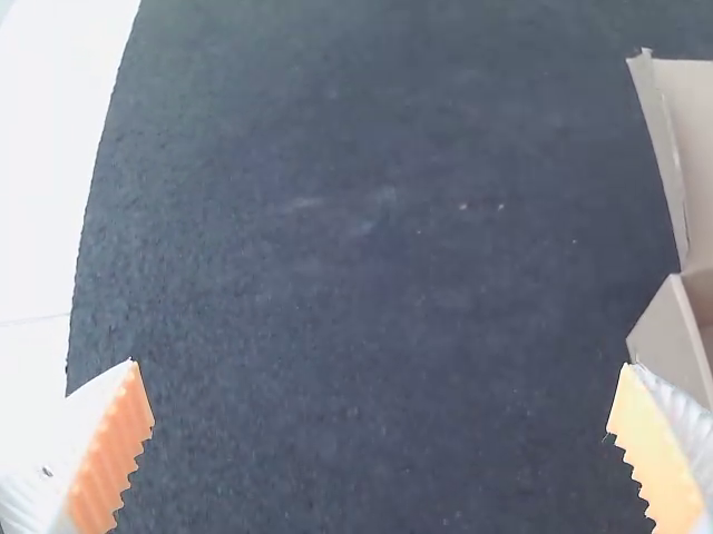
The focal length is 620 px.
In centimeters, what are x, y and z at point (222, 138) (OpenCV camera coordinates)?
(-12.8, -11.1, 46.4)

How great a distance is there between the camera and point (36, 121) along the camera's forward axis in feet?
1.659

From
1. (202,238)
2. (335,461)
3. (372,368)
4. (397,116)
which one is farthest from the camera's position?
(397,116)

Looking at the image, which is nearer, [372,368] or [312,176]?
[372,368]

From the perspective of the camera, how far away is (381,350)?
0.372 meters

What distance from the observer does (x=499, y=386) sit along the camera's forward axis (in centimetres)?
35.7

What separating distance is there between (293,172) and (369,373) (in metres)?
0.164

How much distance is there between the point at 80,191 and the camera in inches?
17.84

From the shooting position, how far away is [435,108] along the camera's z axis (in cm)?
46.7

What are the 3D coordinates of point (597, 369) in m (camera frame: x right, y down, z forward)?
(0.132, 0.057, 0.358)

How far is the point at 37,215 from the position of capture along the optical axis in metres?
0.448

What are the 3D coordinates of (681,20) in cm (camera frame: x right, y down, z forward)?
(32.0, -27.8, 53.1)

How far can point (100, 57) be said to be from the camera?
542 mm

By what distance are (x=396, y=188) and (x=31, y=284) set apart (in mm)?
299

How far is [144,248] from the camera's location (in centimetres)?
41.7

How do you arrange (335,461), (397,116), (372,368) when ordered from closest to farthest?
(335,461) → (372,368) → (397,116)

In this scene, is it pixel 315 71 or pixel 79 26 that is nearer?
pixel 315 71

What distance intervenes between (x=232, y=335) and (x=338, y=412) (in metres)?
0.086

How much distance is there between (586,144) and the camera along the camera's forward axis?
44.5 centimetres

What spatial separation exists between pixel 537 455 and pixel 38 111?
0.551 meters

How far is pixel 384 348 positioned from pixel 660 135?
205 mm

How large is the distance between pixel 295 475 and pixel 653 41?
50.2 centimetres

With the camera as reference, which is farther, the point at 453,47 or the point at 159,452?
the point at 453,47
